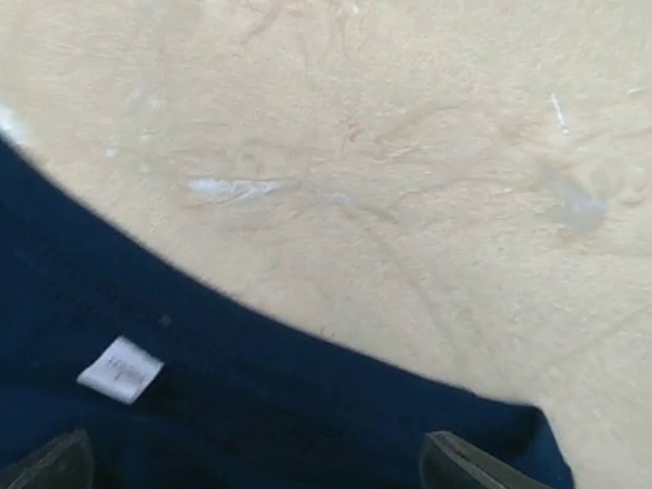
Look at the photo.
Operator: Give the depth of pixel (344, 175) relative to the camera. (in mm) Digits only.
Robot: 195
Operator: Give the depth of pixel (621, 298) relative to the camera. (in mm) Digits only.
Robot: 199
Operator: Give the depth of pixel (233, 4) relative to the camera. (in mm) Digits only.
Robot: 197
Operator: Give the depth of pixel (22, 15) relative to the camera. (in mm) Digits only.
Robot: 192
